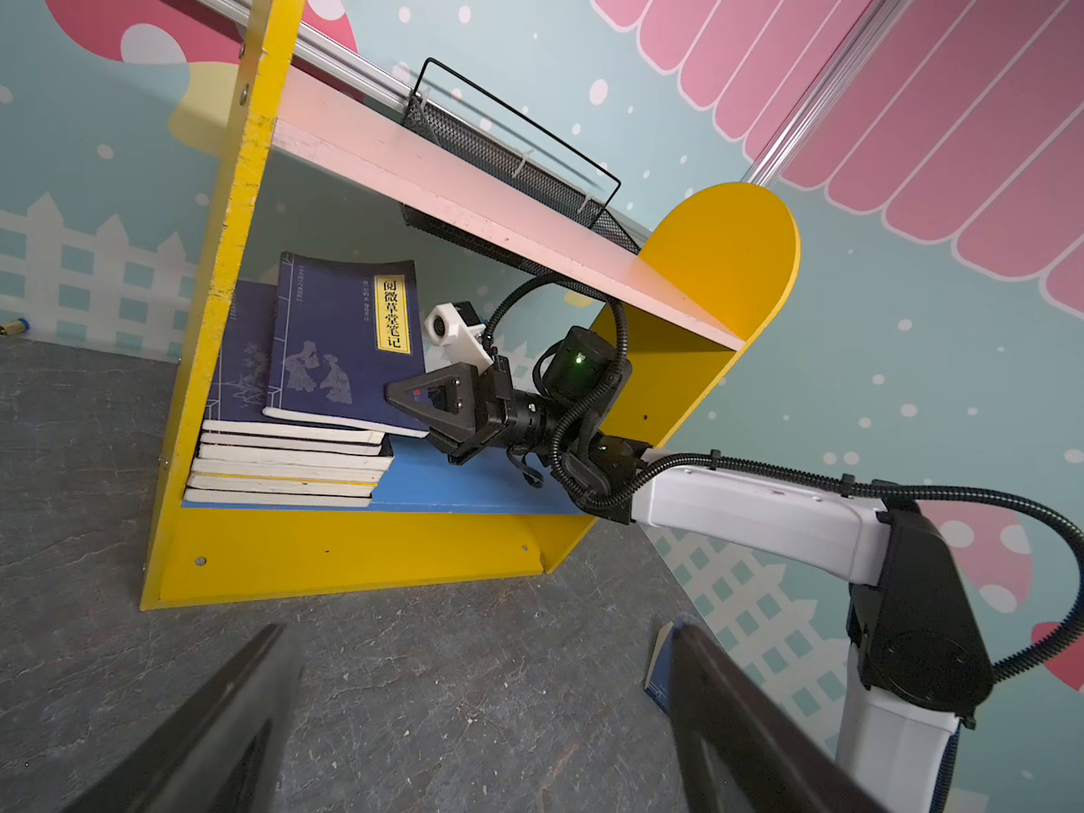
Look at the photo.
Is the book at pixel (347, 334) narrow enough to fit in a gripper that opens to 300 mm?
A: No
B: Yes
B
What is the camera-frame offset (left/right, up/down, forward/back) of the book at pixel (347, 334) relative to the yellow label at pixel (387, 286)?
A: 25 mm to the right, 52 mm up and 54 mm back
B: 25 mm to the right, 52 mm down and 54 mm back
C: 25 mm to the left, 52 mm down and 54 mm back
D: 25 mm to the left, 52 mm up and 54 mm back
C
